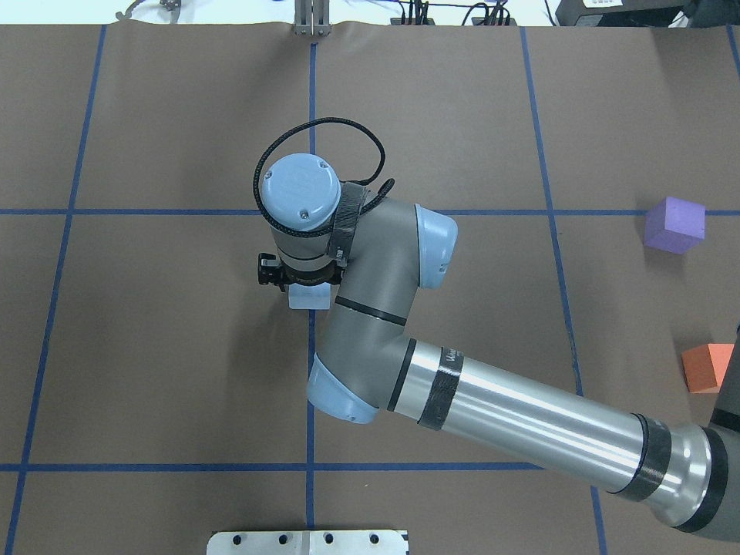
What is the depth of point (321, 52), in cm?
101.8
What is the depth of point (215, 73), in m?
0.99
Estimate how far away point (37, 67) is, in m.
0.99
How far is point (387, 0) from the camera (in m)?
1.20
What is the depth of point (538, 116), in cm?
97.7
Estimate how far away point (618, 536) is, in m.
0.73
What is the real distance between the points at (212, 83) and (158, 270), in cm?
37.1
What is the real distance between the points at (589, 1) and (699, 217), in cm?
55.8
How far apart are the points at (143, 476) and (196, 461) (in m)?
0.07
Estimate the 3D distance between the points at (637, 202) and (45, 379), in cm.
99.0
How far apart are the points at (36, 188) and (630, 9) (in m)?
1.22
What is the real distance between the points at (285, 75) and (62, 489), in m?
0.77
